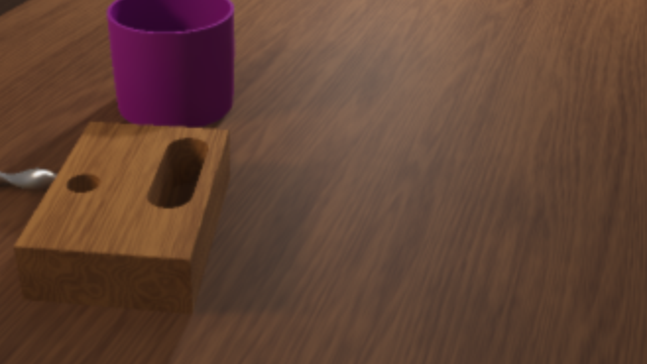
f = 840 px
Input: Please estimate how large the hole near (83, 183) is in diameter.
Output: 1.7 cm
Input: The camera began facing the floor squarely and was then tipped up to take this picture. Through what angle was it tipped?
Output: 57 deg
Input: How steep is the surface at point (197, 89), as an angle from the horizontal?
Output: 88 deg
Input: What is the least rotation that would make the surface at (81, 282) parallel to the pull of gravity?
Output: 0 deg
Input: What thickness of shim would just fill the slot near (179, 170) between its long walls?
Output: 2.2 cm
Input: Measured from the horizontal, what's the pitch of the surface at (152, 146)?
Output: 1 deg
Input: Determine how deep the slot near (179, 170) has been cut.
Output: 2.9 cm
